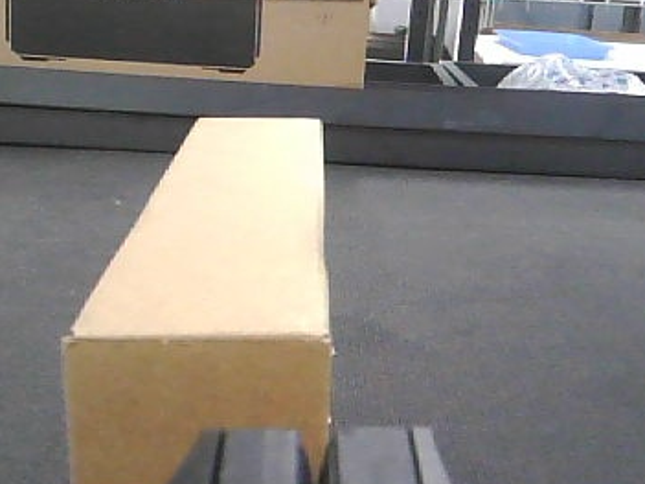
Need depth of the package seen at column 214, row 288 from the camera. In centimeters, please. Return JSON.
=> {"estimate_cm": 20.8}
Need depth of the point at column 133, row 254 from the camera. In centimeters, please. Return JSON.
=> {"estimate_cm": 22.6}
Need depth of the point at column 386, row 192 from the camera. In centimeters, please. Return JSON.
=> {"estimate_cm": 83.1}
